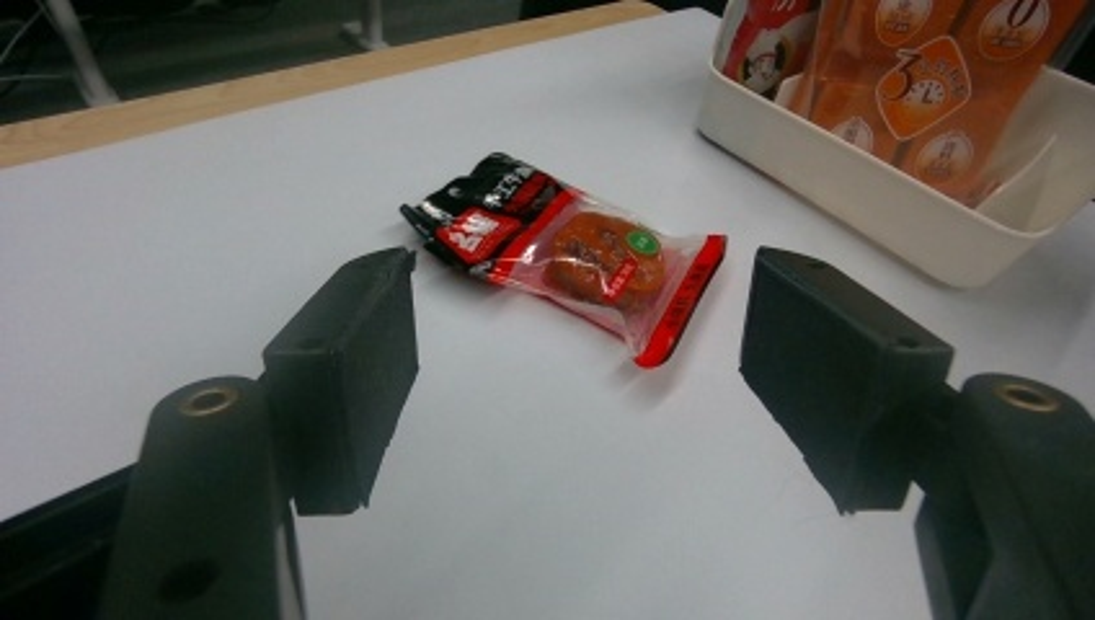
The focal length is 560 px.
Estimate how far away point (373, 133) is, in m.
0.352
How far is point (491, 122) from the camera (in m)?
0.382
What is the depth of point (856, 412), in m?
0.078
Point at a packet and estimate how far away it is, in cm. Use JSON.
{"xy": [569, 246], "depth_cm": 27.8}
